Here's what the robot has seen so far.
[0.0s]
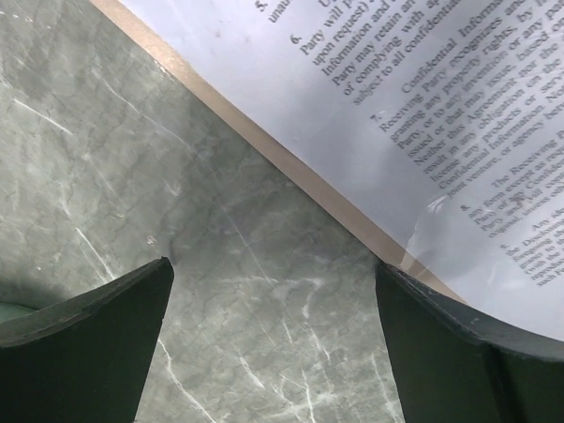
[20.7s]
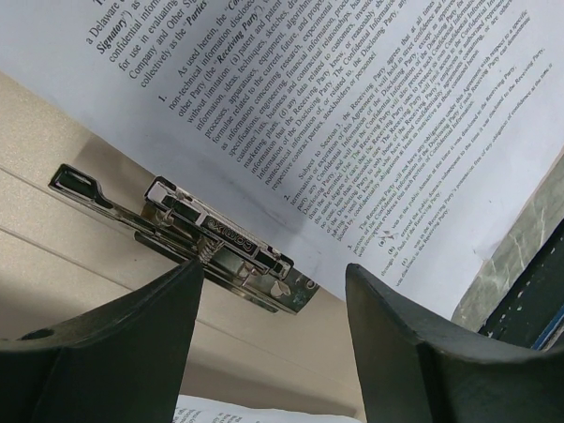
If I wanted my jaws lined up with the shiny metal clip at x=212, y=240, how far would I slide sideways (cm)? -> Left 2.5 centimeters
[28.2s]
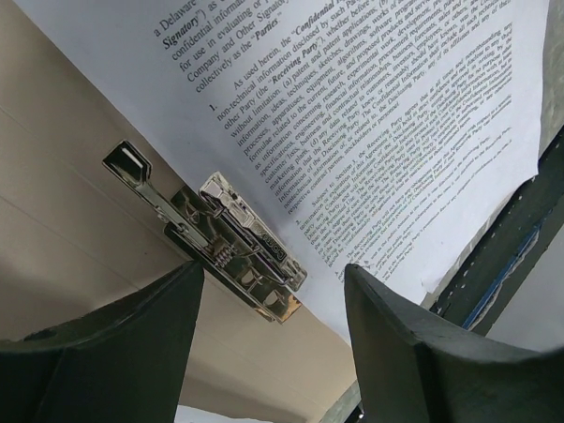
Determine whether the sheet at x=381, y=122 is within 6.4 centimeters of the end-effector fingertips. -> No
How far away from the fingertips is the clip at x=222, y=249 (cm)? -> ~2.5 centimeters
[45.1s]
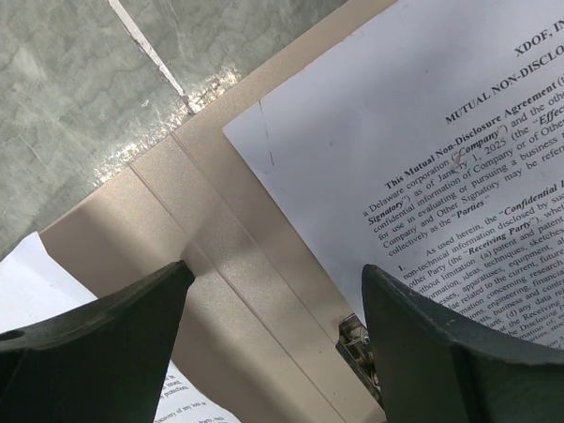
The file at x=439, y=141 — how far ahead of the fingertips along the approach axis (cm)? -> ~2.7 centimeters
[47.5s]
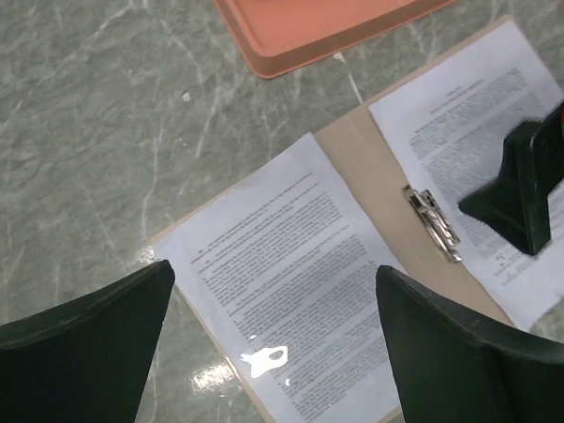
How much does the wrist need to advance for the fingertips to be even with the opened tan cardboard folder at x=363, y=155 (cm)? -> ~24.2 centimeters
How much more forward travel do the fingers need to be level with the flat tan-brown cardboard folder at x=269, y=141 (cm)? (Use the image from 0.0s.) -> ~2.0 centimeters
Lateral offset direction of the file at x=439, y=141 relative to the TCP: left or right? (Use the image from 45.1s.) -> Right
